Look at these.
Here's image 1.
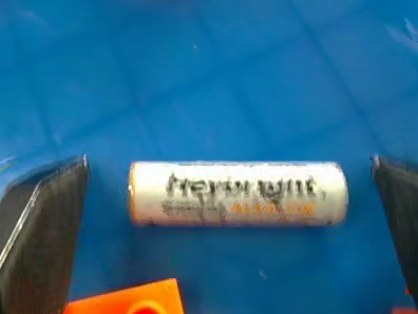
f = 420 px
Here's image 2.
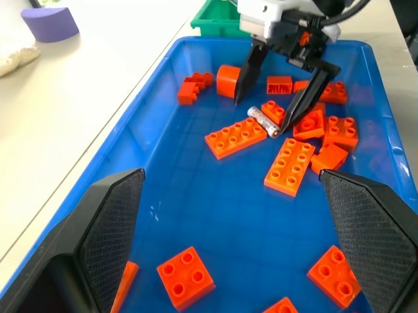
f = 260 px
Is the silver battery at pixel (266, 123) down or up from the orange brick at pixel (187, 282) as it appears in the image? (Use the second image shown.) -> up
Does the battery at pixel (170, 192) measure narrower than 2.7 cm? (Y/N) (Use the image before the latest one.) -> Y.
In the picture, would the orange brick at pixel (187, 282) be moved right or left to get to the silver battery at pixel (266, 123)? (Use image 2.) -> right
